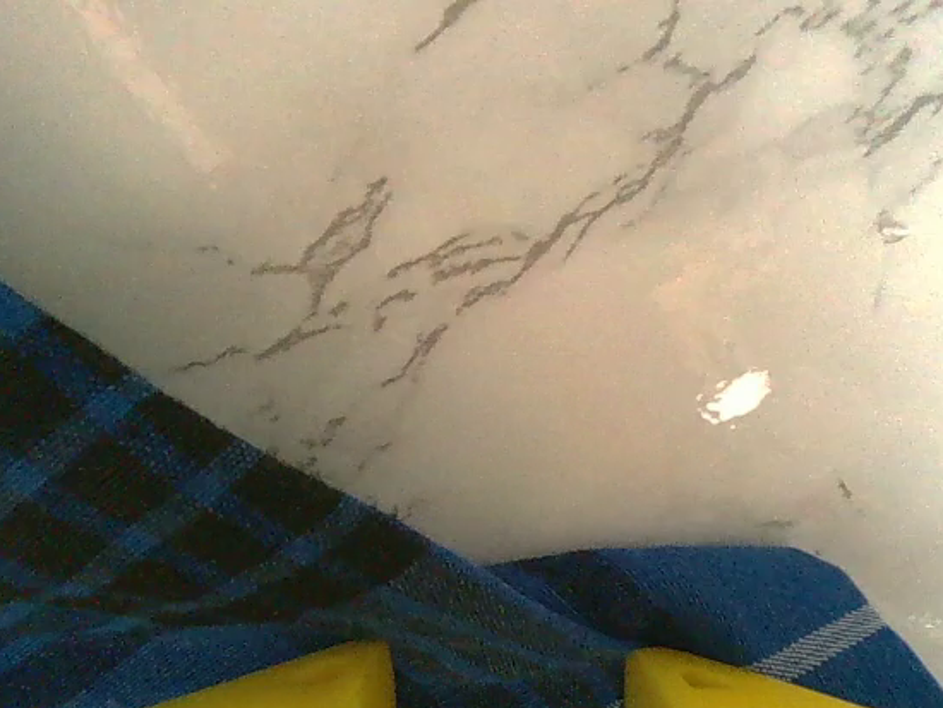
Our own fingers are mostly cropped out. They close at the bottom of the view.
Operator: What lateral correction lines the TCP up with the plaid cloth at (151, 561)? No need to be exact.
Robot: 2 in to the left, approximately.
